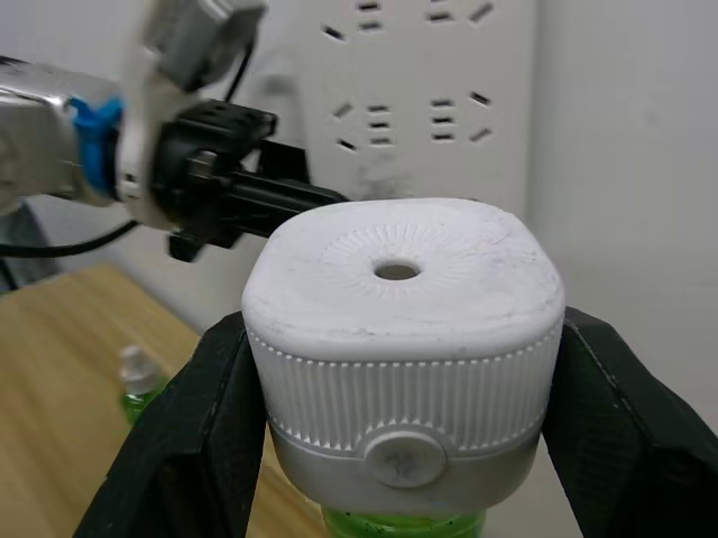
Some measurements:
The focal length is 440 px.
Measured from the camera, the small white cap at x=140, y=374 is 35.6 cm away.
Along the camera's viewing axis, the small white rounded plastic heater at x=405, y=318 is 6.6 cm out.
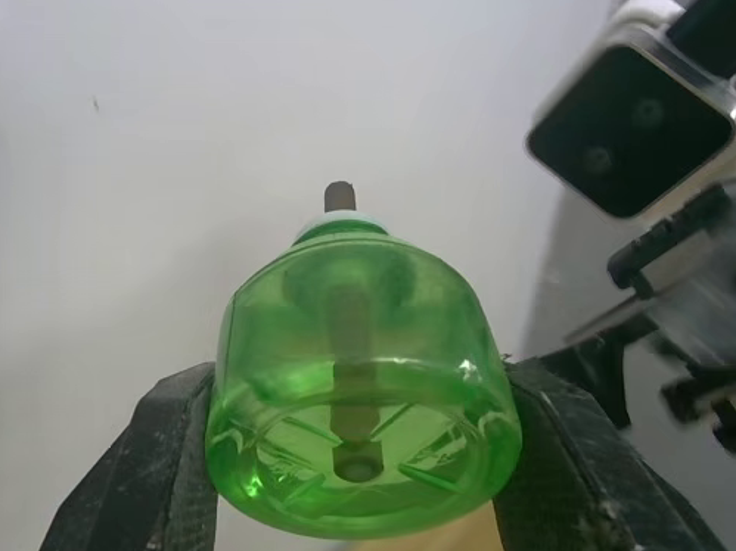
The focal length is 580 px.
Measured from the camera, the green bottle is 7.9 cm away.
